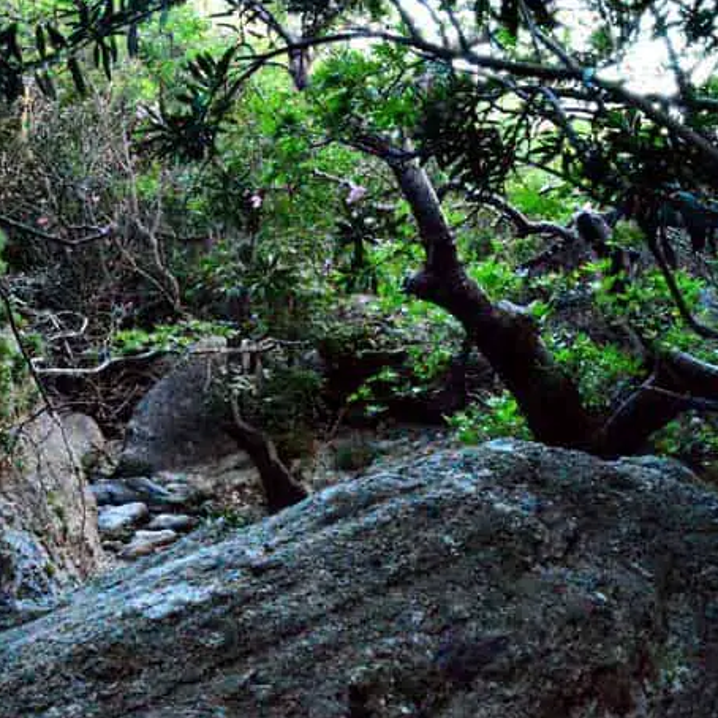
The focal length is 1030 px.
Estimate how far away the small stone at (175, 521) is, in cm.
776.6
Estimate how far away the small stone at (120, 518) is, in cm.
771.7
